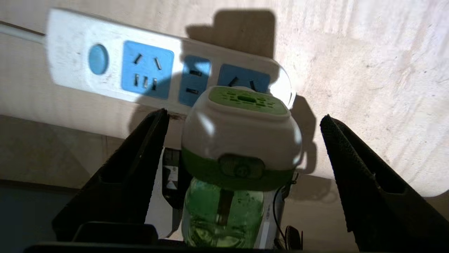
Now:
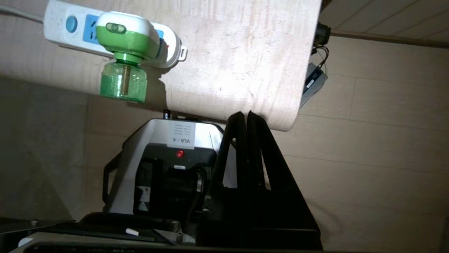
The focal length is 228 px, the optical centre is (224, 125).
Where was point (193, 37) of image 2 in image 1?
[306, 69]
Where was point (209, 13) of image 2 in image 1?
[341, 24]
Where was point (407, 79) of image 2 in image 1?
out of view
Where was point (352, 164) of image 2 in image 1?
hidden
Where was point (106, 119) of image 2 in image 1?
hidden
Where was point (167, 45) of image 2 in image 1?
[269, 92]
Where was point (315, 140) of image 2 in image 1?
hidden
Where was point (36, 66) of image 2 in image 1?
[46, 111]
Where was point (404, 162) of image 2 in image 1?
out of view
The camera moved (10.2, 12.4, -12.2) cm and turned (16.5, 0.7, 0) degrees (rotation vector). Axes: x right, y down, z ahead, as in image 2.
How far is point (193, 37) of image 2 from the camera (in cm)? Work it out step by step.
Match in image 1: (306, 69)
Lens distortion: small
Corrected for the turn = (306, 69) rotated by (-16.5, -0.7, 0) degrees = (301, 136)
Disparity in x = 301 - 193 = 108 px
Pixels from centre = 301 - 224 = 77 px
Depth = (focal length * move right - pixels from centre * move ahead) / disparity = (228 * 10.2 - 77 * (-12.2)) / 108 = (2325.6 - (-939.4)) / 108 = 3265 / 108 = 30.2 cm
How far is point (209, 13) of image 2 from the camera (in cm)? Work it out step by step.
Match in image 1: (341, 24)
Lens distortion: small
Corrected for the turn = (341, 24) rotated by (-16.5, -0.7, 0) degrees = (329, 96)
Disparity in x = 329 - 209 = 120 px
Pixels from centre = 329 - 224 = 105 px
Depth = (focal length * move right - pixels from centre * move ahead) / disparity = (228 * 10.2 - 105 * (-12.2)) / 120 = (2325.6 - (-1281)) / 120 = 3606.6 / 120 = 30.1 cm
